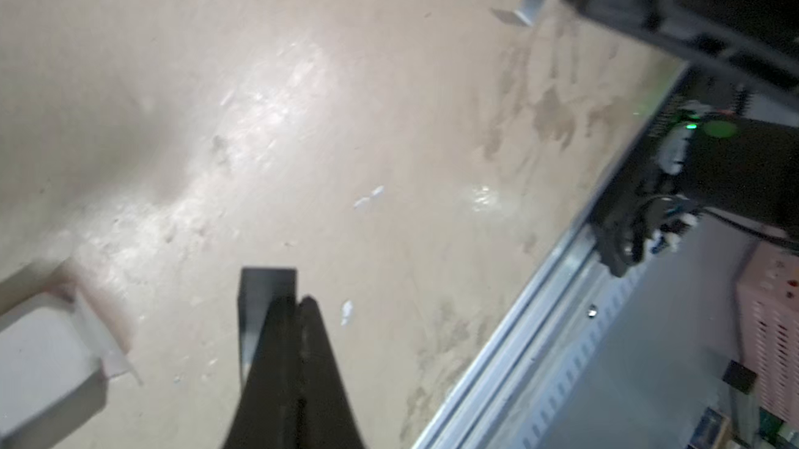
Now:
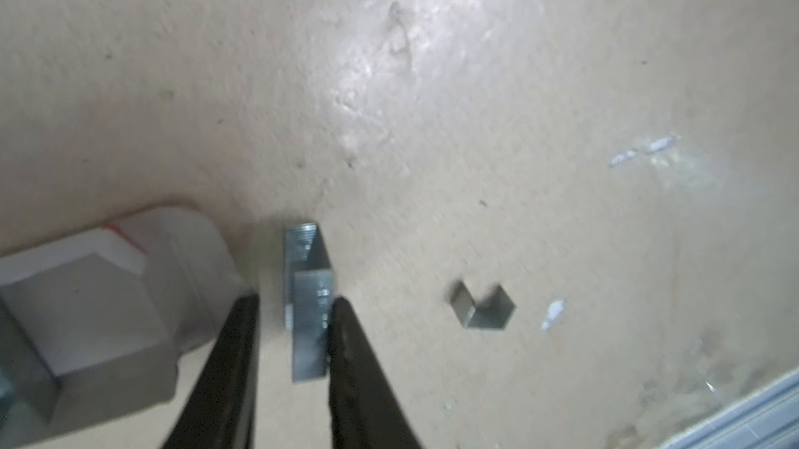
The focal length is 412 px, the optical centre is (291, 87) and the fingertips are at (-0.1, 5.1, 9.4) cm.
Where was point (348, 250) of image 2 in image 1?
[207, 294]
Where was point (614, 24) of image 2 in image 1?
[336, 131]
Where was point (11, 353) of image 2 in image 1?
out of view
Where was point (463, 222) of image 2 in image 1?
[278, 259]
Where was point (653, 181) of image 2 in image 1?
[381, 213]
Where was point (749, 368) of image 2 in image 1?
[475, 324]
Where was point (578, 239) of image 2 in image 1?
[349, 256]
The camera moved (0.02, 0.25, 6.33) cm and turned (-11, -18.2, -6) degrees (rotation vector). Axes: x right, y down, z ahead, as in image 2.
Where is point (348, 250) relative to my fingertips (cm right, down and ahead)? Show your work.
In image 1: (207, 294)
Lens distortion: small, but non-square pixels can throw off triangulation
Depth by eye ≈ 9.4 cm
Right of the camera ≈ 1.3 cm
Down from the camera ≈ 3.5 cm
From the fingertips = (right, down, depth) − fingertips = (1.3, 3.5, 9.4) − (-0.1, 5.1, 9.4) = (1.4, -1.6, 0.0) cm
Is that point where the fingertips would close? maybe
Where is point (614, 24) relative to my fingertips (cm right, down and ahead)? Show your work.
In image 1: (336, 131)
Lens distortion: small
Corrected for the turn = (336, 131) rotated by (11, 18.2, 6) degrees = (477, 64)
Shift in x = 477 − 614 = -137 px
Pixels from centre = 477 − 291 = 186 px
Depth = (focal length × move right − pixels from centre × move ahead) ÷ shift = (412 × 0.02 − 186 × 6.33) ÷ (-137) = (8.24 − 1177.38) ÷ (-137) = -1169.14 ÷ (-137) = 8.5 cm
Right of the camera = (x − centre x) × depth ÷ focal length = (614 − 291) × 8.5 ÷ 412 = 6.7 cm
Down from the camera = (y − centre y) × depth ÷ focal length = (24 − 87) × 8.5 ÷ 412 = -1.3 cm
From the fingertips = (right, down, depth) − fingertips = (6.7, -1.3, 8.5) − (-0.1, 5.1, 9.4) = (6.8, -6.4, -0.9) cm
Is that point where the fingertips would close? no
